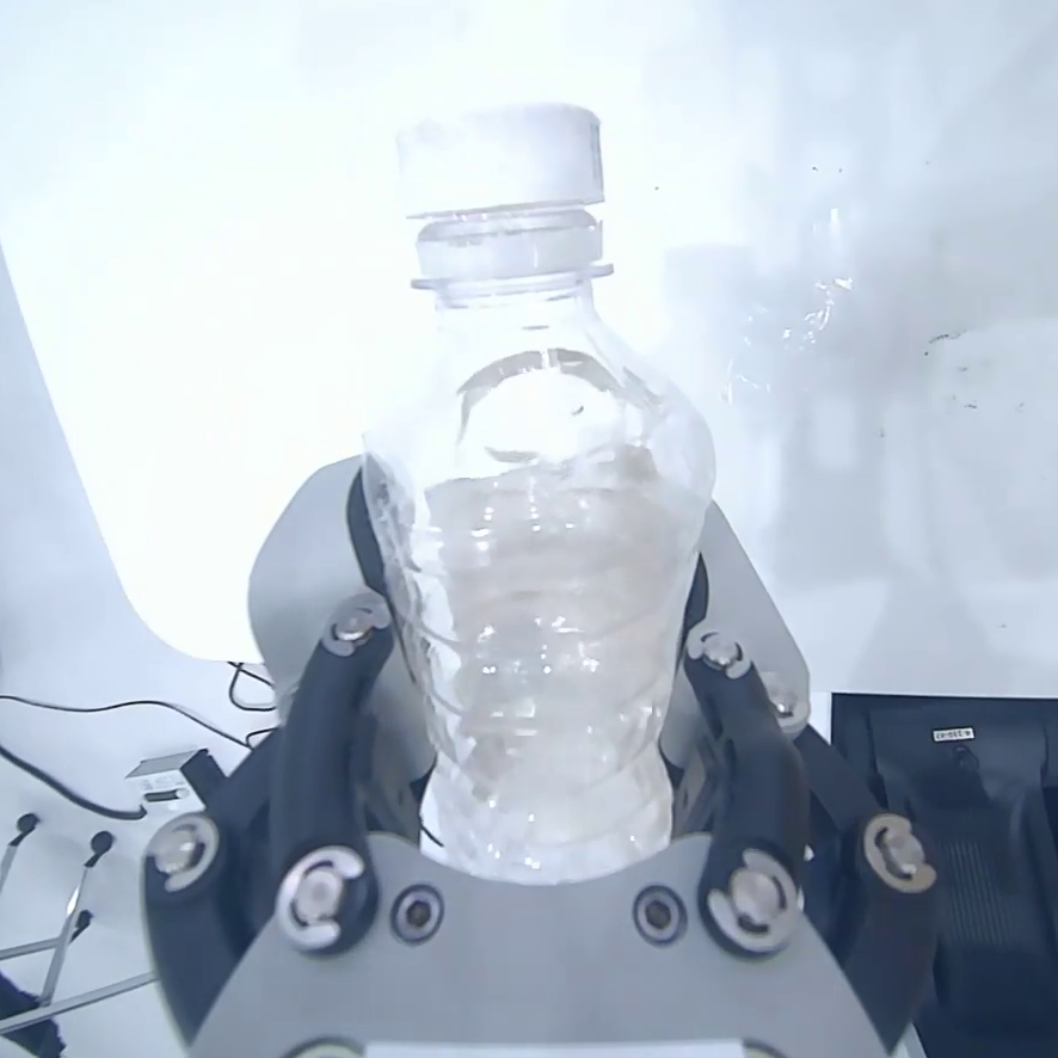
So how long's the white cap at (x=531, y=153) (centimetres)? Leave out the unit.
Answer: 3.2
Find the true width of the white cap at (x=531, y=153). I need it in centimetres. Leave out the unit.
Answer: 1.4
